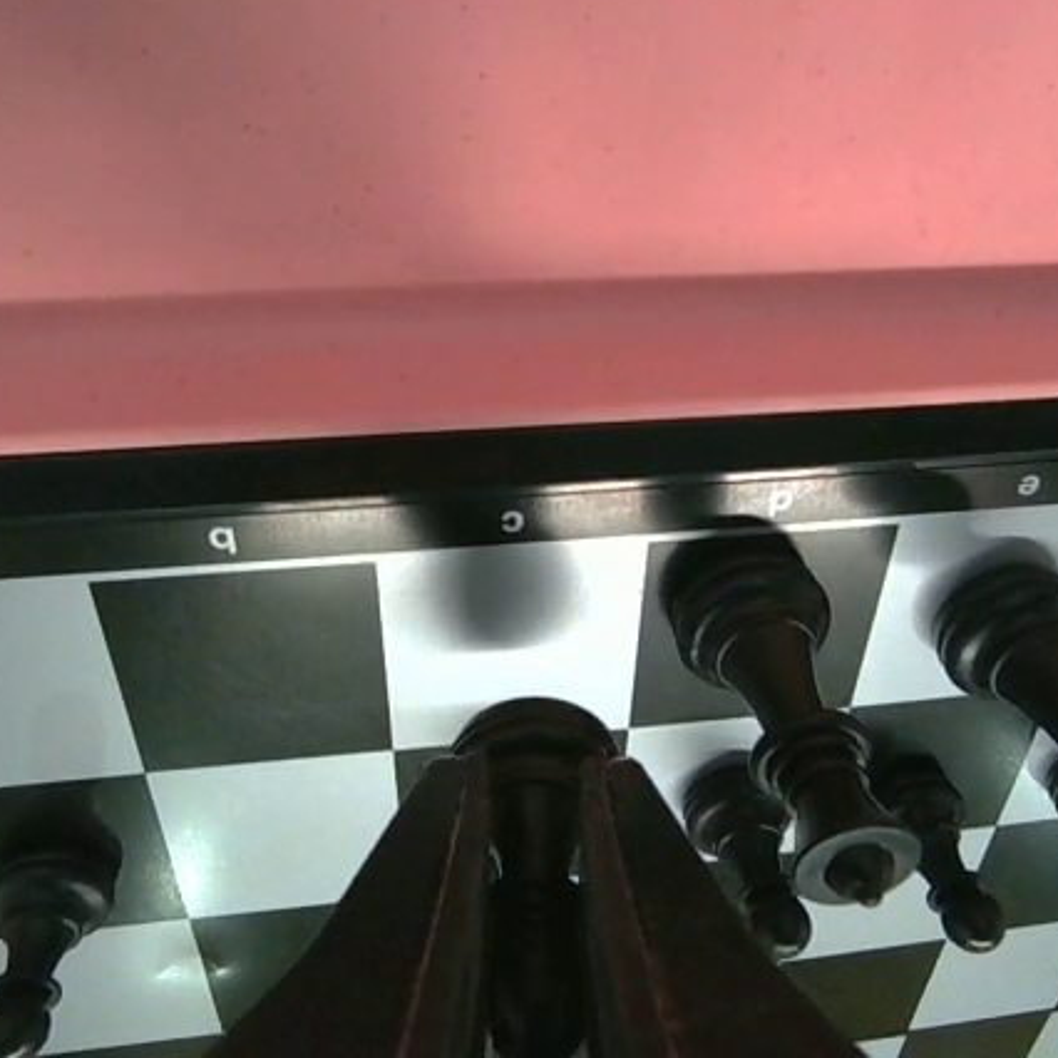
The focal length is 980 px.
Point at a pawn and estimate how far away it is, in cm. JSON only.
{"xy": [733, 820], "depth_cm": 13.5}
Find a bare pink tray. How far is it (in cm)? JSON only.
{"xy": [137, 152], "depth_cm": 9.6}
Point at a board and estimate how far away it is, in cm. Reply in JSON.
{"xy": [232, 679], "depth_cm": 11.7}
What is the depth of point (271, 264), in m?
0.104
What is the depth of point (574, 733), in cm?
9.9
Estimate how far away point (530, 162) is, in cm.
10.2
